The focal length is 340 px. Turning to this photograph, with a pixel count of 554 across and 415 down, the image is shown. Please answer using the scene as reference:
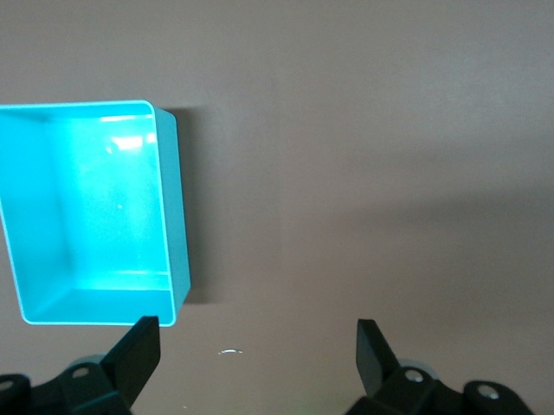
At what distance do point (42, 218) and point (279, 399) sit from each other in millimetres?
524

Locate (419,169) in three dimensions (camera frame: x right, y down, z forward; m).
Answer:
(0.218, -0.065, 0.521)

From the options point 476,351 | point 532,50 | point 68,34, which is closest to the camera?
point 532,50

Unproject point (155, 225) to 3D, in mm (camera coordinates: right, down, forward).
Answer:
(-212, 24, 570)

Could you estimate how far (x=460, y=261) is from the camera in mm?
548

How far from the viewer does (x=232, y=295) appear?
58.7 centimetres

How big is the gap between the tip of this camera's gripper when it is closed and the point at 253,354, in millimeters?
489

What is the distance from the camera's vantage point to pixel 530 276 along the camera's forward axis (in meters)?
0.547

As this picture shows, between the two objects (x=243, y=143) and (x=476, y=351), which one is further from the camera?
(x=476, y=351)

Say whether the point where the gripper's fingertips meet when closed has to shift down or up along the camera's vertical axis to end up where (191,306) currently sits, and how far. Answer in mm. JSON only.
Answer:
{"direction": "down", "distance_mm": 108}

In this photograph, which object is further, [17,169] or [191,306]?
[191,306]

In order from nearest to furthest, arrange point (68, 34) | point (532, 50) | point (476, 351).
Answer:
point (532, 50) → point (68, 34) → point (476, 351)

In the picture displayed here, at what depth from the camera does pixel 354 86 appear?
0.501 meters

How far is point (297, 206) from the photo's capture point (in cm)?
54.6

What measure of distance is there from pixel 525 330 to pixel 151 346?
2.142ft

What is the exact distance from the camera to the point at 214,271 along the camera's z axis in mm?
580

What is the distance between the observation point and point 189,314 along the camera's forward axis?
601mm

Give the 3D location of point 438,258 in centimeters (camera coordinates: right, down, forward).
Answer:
(26.1, 7.9, 55.0)

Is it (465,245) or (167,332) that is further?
(167,332)

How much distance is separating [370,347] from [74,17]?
618 millimetres

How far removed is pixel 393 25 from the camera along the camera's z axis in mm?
480

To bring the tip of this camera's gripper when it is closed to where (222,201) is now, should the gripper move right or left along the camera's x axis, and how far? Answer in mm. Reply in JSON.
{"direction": "left", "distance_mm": 83}

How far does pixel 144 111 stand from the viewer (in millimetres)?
489

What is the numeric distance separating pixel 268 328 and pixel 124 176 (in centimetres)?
36.1

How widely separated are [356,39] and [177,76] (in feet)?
0.897

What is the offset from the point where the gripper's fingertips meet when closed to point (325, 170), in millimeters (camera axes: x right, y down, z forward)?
(82, -126, 367)

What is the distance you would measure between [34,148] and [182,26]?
11.87 inches
